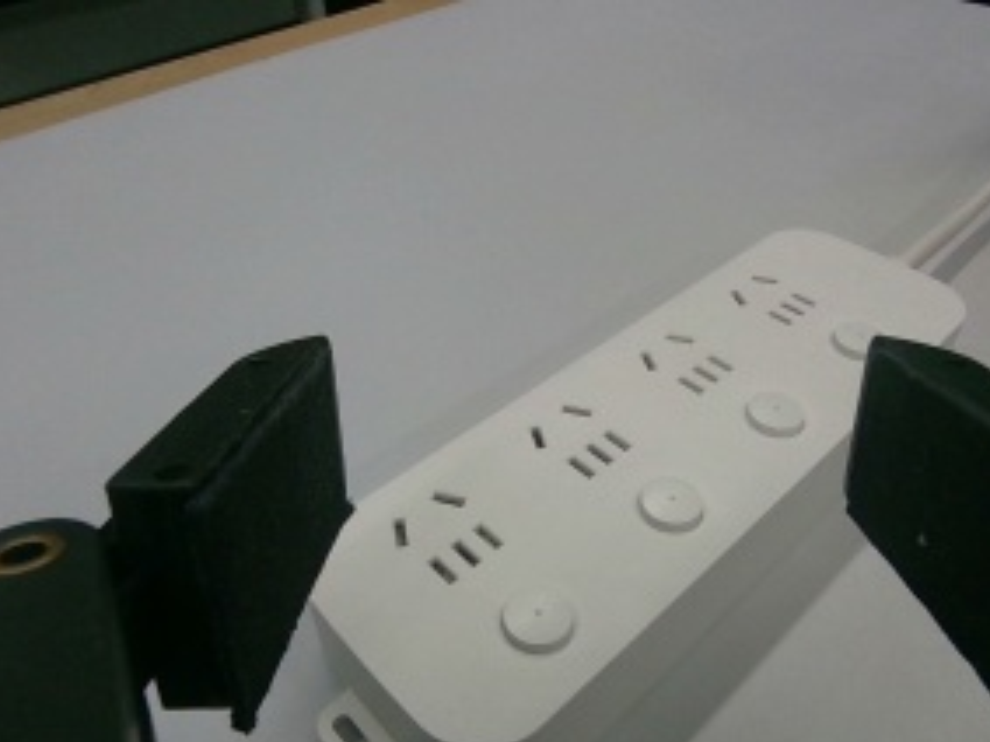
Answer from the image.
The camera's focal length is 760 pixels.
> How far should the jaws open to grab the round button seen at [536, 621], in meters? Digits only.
0.014
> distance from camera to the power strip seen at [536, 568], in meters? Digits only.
0.163
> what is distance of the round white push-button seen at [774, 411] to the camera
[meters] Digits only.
0.194
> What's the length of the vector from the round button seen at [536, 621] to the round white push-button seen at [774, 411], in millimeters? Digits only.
85
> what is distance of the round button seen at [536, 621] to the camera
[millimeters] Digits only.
152
